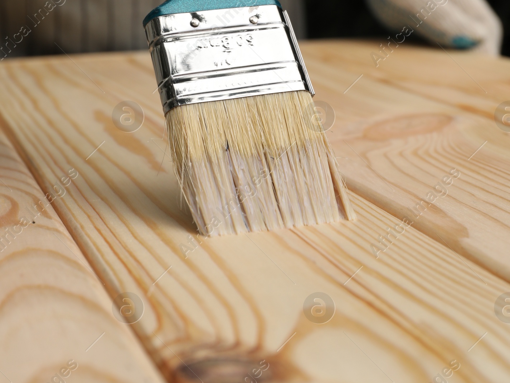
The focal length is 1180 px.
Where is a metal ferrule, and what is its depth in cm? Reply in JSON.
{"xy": [224, 55], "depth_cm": 41.0}
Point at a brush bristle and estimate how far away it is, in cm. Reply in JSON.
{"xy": [256, 164], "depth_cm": 40.9}
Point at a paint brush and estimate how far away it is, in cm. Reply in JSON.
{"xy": [239, 102], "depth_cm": 41.3}
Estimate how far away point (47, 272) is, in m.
0.361
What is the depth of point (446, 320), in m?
0.341
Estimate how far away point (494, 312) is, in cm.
34.4
